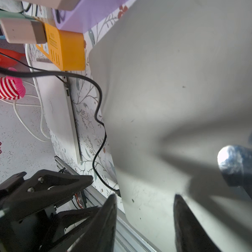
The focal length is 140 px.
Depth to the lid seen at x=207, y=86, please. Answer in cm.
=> Maybe 7 centimetres.
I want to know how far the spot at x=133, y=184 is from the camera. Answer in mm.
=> It's roughly 162 millimetres from the lens.
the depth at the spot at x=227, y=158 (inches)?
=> It's about 3 inches away.
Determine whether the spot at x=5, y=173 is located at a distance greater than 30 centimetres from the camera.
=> Yes
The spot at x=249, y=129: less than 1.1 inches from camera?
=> No
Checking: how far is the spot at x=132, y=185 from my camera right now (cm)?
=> It's about 16 centimetres away.
